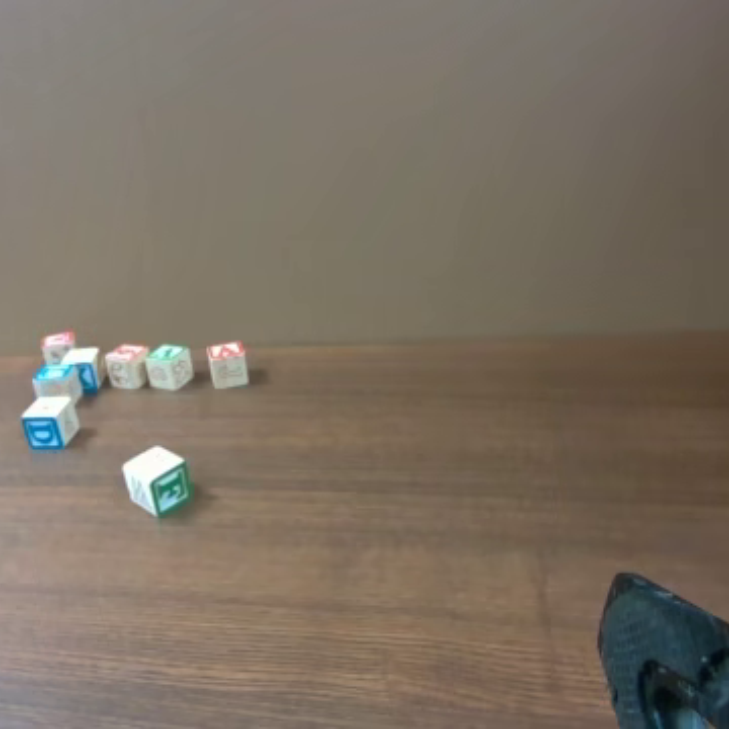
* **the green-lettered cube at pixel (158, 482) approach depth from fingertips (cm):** 27.2
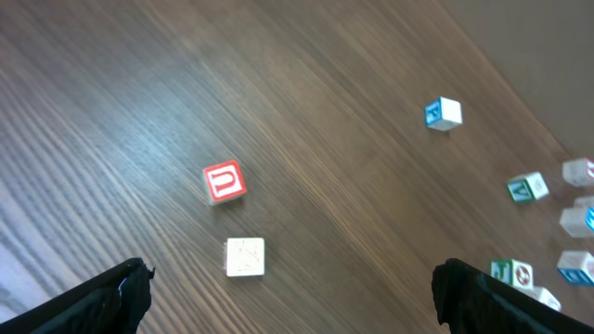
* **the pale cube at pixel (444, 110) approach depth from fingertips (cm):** 29.0
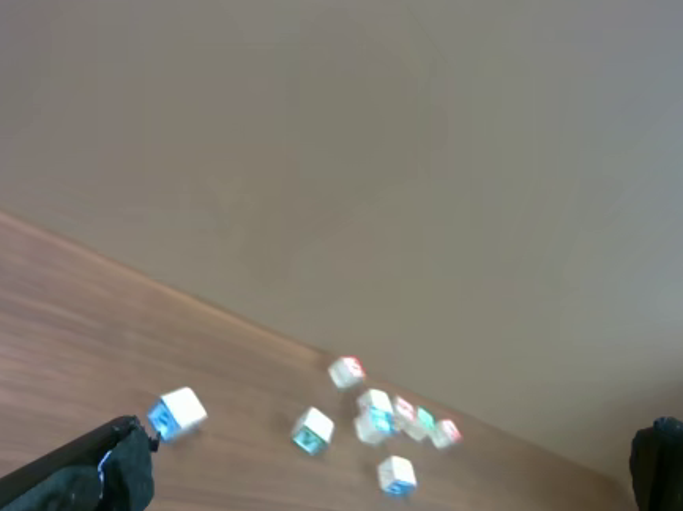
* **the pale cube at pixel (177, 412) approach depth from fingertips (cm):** 26.5
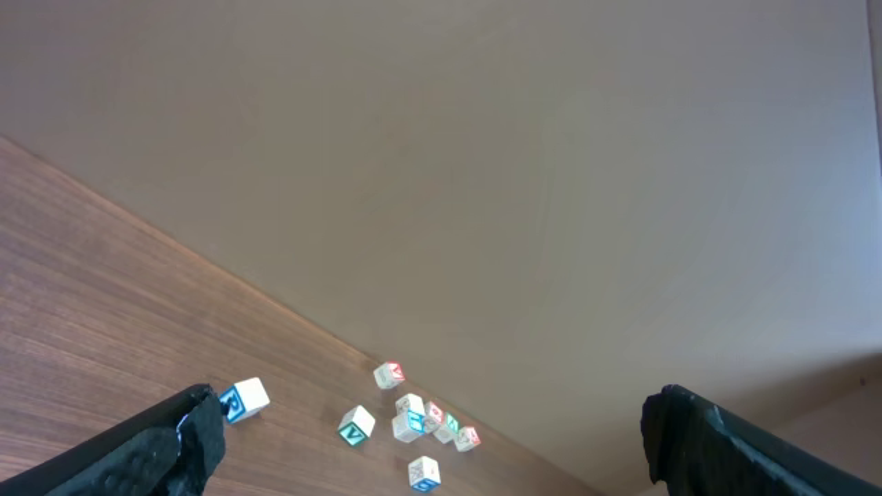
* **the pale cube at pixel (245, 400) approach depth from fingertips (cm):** 24.9
